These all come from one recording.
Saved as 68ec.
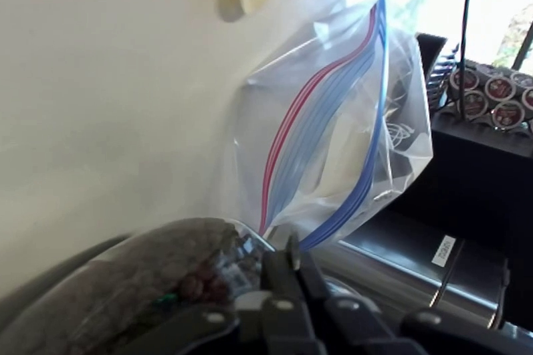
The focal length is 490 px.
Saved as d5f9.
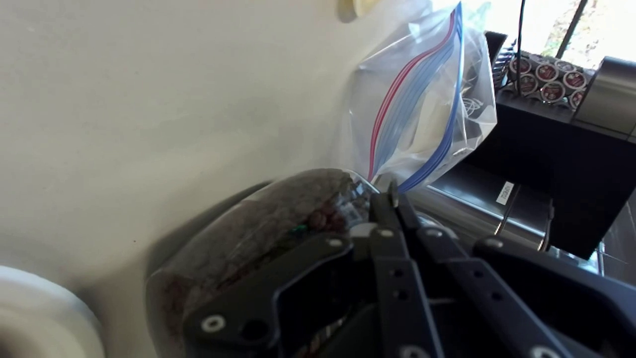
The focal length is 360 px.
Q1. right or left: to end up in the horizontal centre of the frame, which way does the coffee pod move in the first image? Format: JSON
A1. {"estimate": "left"}

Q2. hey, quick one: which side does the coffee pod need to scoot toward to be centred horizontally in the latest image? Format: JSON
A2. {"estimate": "left"}

